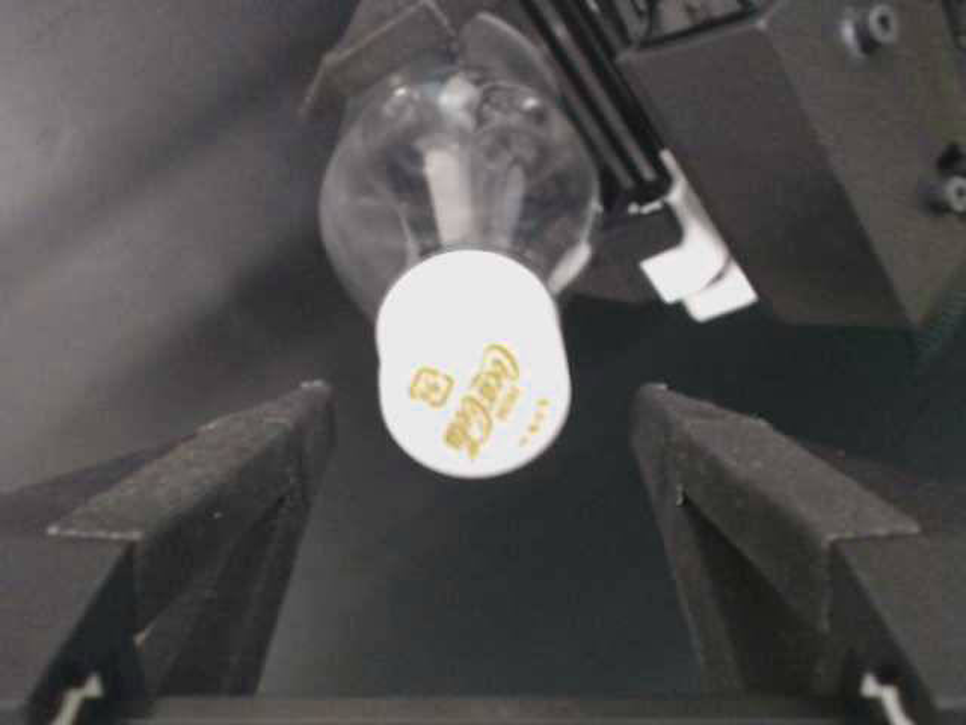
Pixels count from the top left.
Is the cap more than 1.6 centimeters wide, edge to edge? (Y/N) Y.
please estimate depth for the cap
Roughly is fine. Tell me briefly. 16 centimeters.
